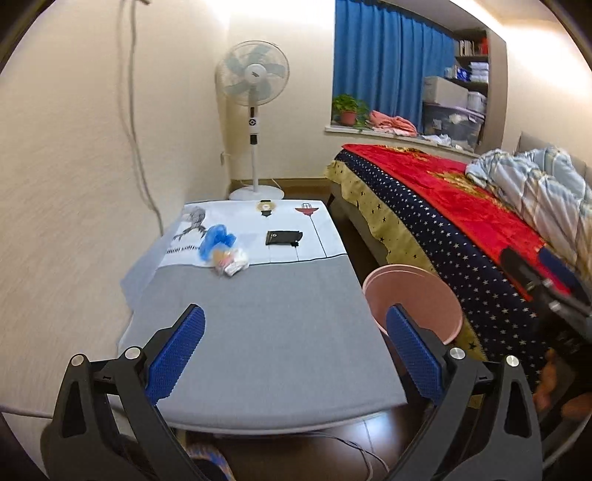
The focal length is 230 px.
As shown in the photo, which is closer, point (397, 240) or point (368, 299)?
point (368, 299)

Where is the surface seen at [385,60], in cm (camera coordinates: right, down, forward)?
(94.8, -194.2, 173.2)

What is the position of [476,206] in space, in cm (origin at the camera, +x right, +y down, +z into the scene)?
(55.5, -10.8, 54.1)

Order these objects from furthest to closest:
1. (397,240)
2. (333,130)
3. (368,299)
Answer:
(333,130) → (397,240) → (368,299)

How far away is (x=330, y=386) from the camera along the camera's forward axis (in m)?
0.280

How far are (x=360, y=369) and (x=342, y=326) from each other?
0.088 m

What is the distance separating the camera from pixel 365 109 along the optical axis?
70.47 inches

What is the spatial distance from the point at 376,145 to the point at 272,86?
0.718 metres

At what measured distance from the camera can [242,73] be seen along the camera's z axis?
40.11 inches

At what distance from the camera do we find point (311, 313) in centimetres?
40.3

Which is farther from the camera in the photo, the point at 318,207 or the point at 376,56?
the point at 376,56

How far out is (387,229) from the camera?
29.21 inches

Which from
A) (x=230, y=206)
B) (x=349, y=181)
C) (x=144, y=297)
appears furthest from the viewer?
(x=349, y=181)

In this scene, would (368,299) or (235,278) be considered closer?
(235,278)

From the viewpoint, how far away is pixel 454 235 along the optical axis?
453mm

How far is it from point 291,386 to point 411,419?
1.485ft

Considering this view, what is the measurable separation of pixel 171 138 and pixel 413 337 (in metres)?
0.744

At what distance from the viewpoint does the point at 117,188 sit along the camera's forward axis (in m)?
0.332

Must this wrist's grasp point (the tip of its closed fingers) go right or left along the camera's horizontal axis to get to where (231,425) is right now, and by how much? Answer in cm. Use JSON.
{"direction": "left", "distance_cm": 8.8}

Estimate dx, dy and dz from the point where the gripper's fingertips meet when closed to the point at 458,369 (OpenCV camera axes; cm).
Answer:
(5.5, 0.8, -7.7)

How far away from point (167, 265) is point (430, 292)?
0.662 metres

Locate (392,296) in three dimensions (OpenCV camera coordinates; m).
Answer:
(0.257, 0.148, 0.562)

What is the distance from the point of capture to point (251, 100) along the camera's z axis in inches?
47.28

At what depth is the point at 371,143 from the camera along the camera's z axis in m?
1.691

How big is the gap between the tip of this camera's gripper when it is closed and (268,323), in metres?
0.278

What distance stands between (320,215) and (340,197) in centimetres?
58.6

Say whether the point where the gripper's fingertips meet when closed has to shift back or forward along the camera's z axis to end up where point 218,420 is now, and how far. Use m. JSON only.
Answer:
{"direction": "forward", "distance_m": 0.093}
